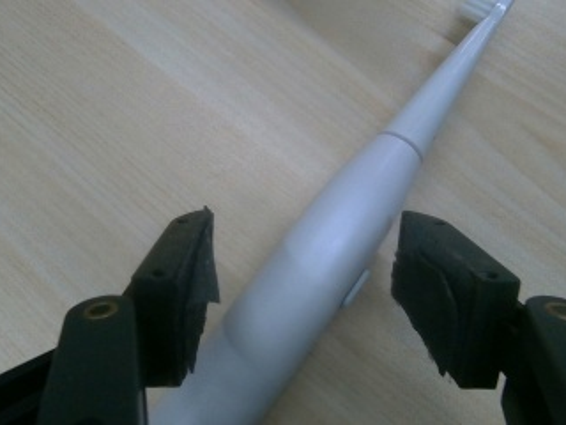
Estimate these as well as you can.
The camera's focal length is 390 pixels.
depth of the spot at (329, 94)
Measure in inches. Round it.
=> The depth is 6 inches.
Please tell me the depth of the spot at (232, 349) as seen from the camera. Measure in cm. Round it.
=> About 10 centimetres from the camera.
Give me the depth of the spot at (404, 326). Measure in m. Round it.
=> That's 0.12 metres.
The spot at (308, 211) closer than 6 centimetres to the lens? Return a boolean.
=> False
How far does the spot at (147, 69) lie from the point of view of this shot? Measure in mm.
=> I'd estimate 144 millimetres.
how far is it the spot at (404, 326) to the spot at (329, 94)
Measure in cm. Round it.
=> Best guess: 8 centimetres.
